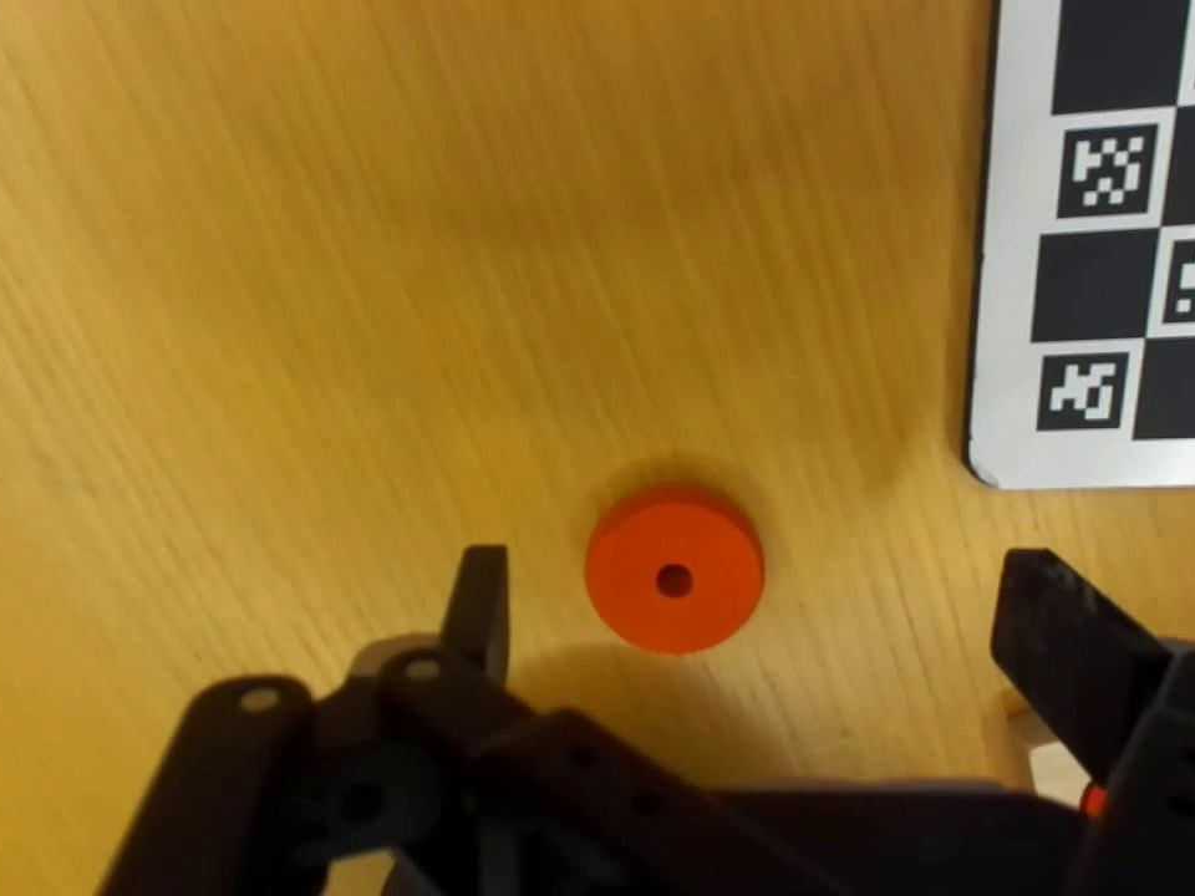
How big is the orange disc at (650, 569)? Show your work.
True size ≈ 3.6 cm
Edges: (585, 569), (763, 569)
Size in pixels = 763 - 585 = 178 px
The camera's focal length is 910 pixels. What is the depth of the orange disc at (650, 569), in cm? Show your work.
Depth = focal length · true size / size in pixels = 910 · 3.6 / 178 = 18.4 cm
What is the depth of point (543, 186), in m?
0.173
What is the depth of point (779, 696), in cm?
20.7
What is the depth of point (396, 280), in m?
0.180
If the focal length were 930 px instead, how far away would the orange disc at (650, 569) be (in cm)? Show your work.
Depth = focal length · true size / size in pixels = 930 · 3.6 / 178 = 18.8 cm
